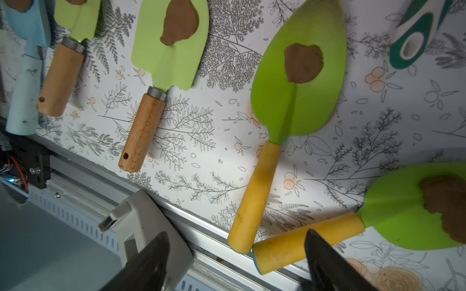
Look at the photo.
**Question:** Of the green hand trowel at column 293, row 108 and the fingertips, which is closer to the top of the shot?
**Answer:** The green hand trowel at column 293, row 108 is closer to the top edge than the fingertips.

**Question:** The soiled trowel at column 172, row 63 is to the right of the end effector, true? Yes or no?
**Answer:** no

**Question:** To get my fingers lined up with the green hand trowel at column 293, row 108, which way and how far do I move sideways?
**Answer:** About 5.1 centimeters right, I think.

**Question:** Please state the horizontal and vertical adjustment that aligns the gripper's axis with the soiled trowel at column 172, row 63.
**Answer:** You'd move 6.6 centimeters left and 8.5 centimeters up.

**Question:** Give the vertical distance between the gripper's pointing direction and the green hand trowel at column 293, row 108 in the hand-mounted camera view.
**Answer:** Shift 5.1 centimeters up to line up.

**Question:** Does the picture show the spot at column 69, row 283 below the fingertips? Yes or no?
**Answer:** Yes.

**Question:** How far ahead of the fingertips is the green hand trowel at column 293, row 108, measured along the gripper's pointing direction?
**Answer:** About 8.3 centimeters along the axis.

